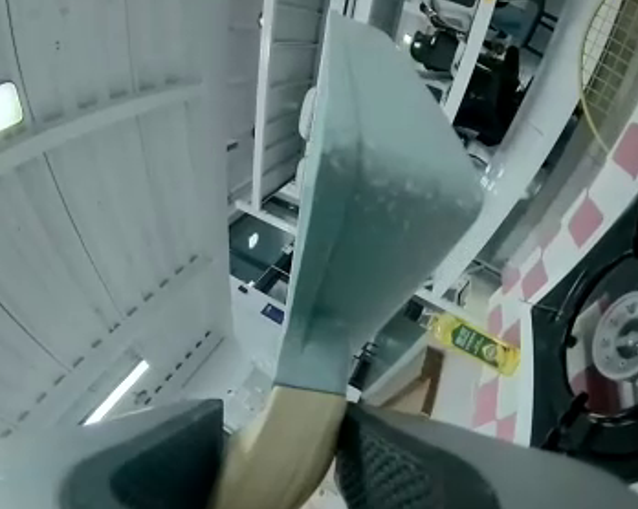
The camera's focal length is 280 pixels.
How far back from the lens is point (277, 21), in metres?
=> 1.064 metres
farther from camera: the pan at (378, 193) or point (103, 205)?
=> Point (103, 205)
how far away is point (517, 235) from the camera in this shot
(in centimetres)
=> 166.5 centimetres
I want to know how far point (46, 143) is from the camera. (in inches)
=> 38.9 inches
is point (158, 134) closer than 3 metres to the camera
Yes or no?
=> Yes
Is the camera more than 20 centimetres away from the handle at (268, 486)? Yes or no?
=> No
